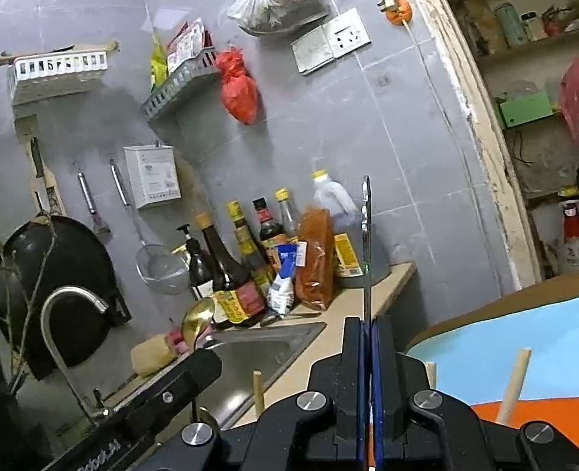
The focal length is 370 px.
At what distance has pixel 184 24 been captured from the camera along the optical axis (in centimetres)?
90.5

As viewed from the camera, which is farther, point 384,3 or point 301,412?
point 384,3

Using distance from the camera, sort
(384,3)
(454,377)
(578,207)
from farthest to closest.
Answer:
(578,207) > (384,3) > (454,377)

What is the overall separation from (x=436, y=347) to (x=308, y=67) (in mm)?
616

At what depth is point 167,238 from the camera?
0.934m

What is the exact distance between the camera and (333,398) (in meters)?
0.083

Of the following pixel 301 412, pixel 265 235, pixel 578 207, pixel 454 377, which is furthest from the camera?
pixel 578 207

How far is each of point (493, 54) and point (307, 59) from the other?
4.398ft

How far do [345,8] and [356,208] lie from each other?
16.70 inches

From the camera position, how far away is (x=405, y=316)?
0.806 m

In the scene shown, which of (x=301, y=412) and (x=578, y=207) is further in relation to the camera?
(x=578, y=207)

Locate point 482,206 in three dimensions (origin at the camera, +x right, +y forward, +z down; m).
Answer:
(0.370, 0.633, -0.058)

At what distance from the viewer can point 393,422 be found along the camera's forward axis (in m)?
0.070

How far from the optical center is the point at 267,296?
0.853 meters

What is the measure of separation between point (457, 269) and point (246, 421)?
520 millimetres

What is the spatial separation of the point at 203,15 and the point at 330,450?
1056 mm

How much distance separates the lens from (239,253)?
886 millimetres

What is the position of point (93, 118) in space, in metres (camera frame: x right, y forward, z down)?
(-0.528, 0.826, -0.297)

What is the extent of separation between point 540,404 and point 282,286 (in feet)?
1.966

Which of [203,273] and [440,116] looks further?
[203,273]

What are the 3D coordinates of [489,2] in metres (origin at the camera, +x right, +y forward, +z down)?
(0.994, 1.434, -1.258)

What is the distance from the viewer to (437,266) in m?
0.726

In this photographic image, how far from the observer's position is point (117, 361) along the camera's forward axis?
2.451ft
